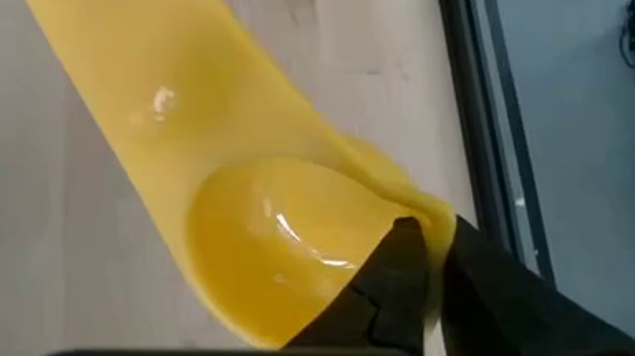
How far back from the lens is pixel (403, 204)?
About 107 mm.
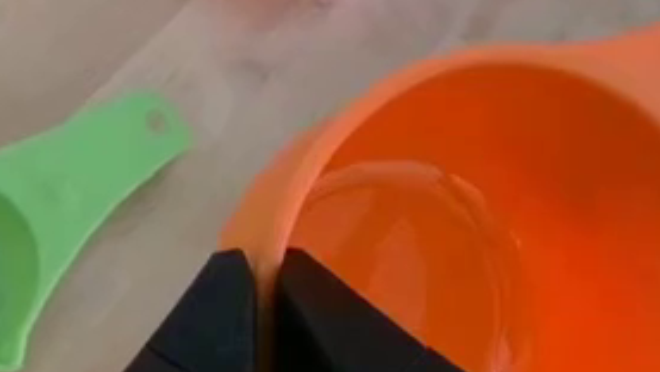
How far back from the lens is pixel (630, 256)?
About 147 mm.
